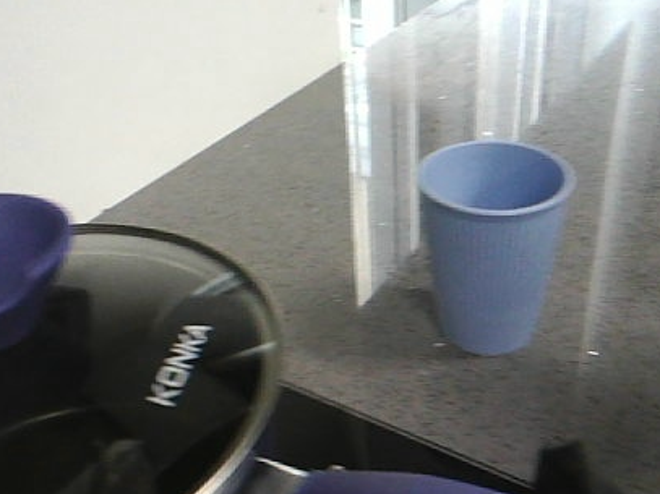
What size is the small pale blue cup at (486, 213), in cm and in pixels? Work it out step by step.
Actual span ≈ 12.1 cm
Edge pixels: (452, 342), (506, 142)
Span in pixels = √((506 − 452)² + (342 − 142)²) = 207 px
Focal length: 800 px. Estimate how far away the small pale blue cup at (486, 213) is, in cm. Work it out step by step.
Distance = focal length × actual span / span in pixels = 800 × 12.1 / 207 = 46.8 cm
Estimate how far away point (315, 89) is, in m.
0.800
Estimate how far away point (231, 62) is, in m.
0.706
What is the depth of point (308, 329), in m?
0.500
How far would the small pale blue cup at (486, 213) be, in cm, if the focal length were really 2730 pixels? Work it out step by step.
Distance = focal length × actual span / span in pixels = 2730 × 12.1 / 207 = 159.6 cm
